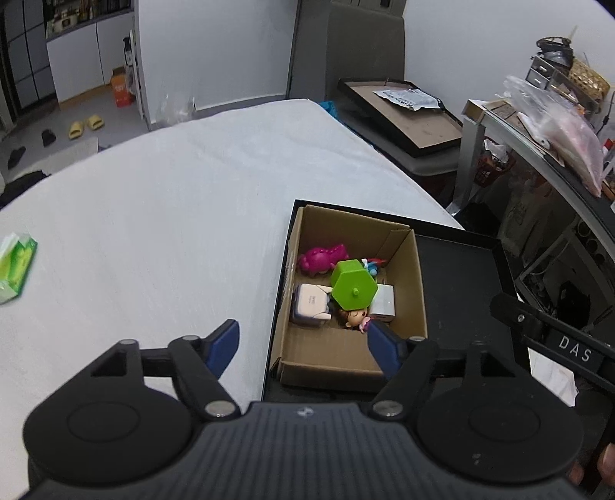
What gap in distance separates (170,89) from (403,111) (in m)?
1.149

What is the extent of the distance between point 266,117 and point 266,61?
3.408 ft

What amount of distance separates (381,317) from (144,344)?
291mm

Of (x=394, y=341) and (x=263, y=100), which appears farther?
(x=263, y=100)

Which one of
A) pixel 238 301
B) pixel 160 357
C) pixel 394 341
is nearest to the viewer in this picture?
pixel 160 357

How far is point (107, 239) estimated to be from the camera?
0.379 metres

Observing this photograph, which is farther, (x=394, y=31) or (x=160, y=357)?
(x=394, y=31)

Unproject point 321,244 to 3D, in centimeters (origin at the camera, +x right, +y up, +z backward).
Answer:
(2.4, 1.6, -36.9)

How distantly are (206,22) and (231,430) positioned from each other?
5.168ft

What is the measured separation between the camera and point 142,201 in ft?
1.423

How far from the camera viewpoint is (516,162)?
0.635 metres

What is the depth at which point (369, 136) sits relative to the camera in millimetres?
694

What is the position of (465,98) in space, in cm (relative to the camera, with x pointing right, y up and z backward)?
(54.4, 53.1, -74.1)

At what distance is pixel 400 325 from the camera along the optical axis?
0.315 m

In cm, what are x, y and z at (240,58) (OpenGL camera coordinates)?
(-34.1, 106.6, -124.3)

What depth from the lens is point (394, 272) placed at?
36.4 cm

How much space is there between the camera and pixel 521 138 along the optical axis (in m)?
0.343

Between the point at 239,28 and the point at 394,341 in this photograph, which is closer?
the point at 394,341

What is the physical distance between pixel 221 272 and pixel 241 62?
4.648 feet

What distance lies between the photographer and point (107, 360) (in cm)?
7.4

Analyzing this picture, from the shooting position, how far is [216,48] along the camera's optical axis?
113.1 cm

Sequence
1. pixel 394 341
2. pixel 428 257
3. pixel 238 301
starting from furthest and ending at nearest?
pixel 428 257, pixel 238 301, pixel 394 341

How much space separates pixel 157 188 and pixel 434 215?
0.509m
